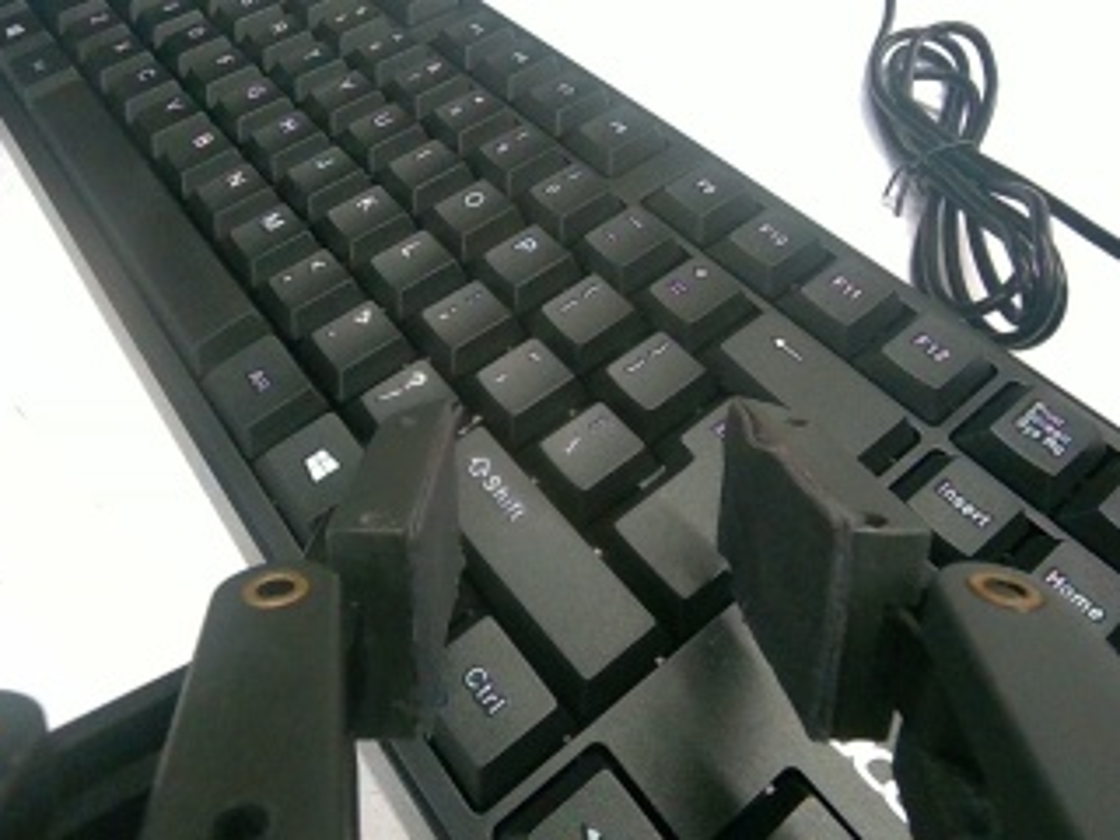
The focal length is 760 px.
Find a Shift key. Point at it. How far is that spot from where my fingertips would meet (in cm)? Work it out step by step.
Where the fingertips would meet: at (583, 463), depth ≈ 11.2 cm
Shift key: at (572, 617), depth ≈ 11.4 cm
Forward = object depth − fingertip depth = 11.4 − 11.2 = 0.2 cm
Right of the fingertips ≈ -0.2 cm
Down from the fingertips ≈ 2.3 cm
Total distance = √(forward² + right² + down²) = √(0.2² + (-0.2)² + 2.3²) = 2.3 cm
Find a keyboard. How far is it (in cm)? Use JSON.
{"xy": [393, 222], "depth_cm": 16.3}
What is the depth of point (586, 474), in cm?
12.7
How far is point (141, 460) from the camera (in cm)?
15.7
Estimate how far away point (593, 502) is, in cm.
12.6
